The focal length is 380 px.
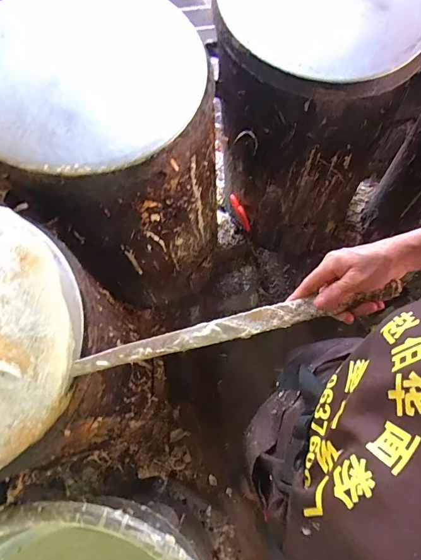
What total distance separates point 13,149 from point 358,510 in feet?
2.01

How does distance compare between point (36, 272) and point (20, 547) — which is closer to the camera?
point (36, 272)

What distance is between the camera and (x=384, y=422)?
0.26 meters

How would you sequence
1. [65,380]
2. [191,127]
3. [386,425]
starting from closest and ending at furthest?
[386,425] < [65,380] < [191,127]

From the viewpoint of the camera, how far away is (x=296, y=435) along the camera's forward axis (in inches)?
14.83

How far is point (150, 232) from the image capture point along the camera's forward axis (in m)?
0.74

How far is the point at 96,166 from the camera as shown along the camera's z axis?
1.887ft

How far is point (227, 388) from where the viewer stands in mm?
1322

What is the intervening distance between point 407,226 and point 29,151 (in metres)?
0.81

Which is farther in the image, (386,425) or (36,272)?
(36,272)

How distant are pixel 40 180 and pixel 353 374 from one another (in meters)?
0.50

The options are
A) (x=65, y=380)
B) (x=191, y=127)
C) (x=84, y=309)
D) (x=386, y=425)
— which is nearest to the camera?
(x=386, y=425)

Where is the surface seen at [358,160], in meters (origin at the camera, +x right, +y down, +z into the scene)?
(0.334, -0.256, 0.844)

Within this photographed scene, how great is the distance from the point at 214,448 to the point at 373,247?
3.495 feet

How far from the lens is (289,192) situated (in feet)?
2.97

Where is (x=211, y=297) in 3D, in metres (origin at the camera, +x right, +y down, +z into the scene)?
(0.011, 0.070, 1.263)

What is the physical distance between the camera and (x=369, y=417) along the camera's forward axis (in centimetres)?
26.8

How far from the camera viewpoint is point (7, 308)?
508 mm

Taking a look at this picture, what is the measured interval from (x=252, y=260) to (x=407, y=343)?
0.98 m

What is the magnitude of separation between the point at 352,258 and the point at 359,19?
541 millimetres

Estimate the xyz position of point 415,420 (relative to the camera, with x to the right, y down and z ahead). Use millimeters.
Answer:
(143, 99, 237)

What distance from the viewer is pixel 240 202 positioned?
1.04m
